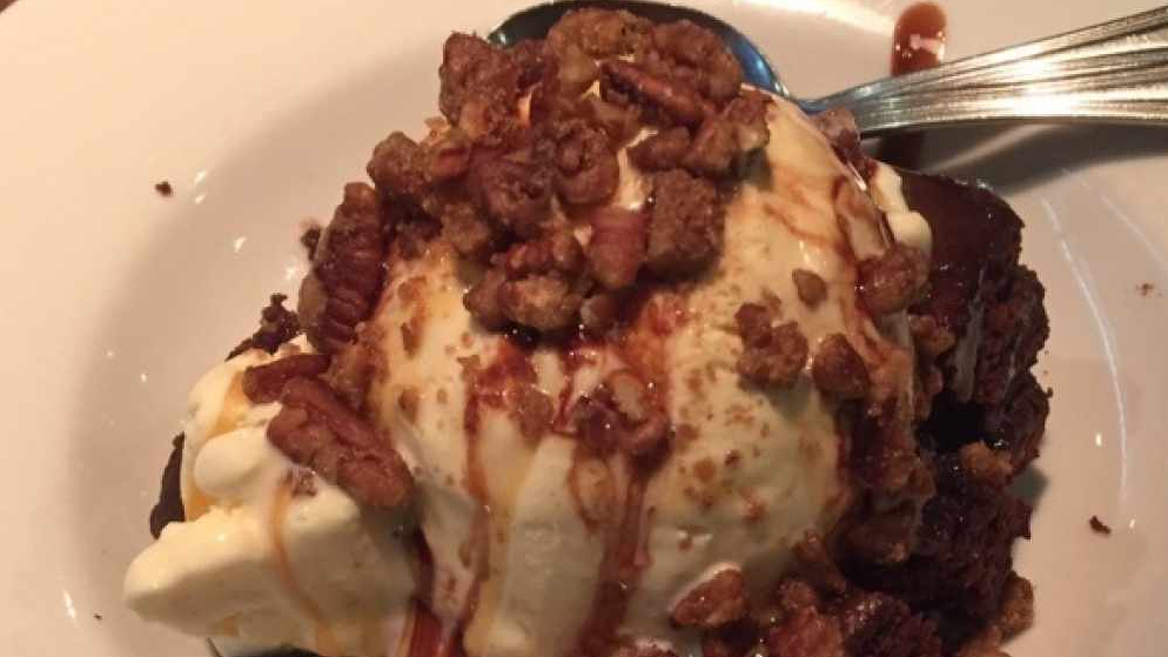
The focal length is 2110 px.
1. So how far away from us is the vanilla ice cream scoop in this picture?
Its depth is about 303 millimetres.
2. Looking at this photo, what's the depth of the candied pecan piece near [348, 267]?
Roughly 321 millimetres from the viewpoint.
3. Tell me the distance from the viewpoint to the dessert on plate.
The camera is 304 millimetres from the dessert on plate.
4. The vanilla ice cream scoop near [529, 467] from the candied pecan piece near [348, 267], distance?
46 millimetres or so.
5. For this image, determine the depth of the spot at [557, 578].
About 312 millimetres from the camera.
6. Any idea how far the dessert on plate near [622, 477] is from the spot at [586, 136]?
The distance is about 50 millimetres.
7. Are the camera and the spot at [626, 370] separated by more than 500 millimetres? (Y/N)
N.
